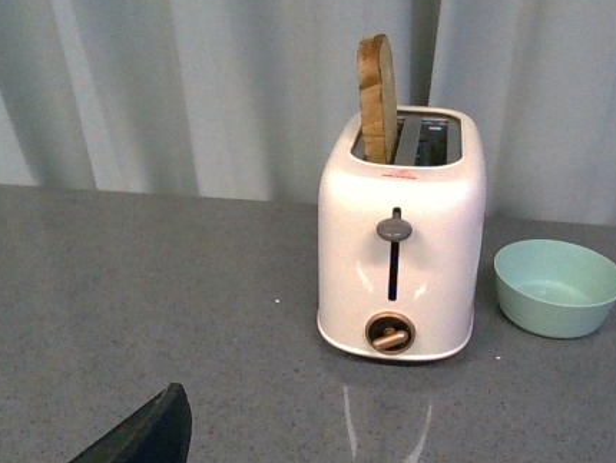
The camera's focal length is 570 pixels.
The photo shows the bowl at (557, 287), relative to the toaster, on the right.
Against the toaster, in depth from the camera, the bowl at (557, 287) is farther.
